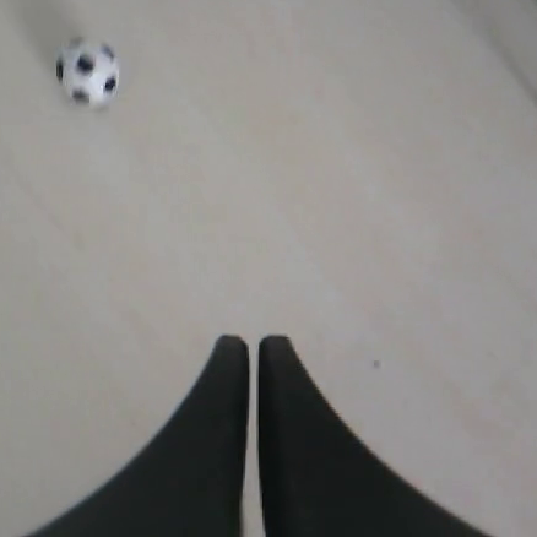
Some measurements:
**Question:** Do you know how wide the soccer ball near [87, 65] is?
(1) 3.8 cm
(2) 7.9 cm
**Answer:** (1)

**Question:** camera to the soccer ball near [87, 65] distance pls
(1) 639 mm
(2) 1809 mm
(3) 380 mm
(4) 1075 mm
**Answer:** (3)

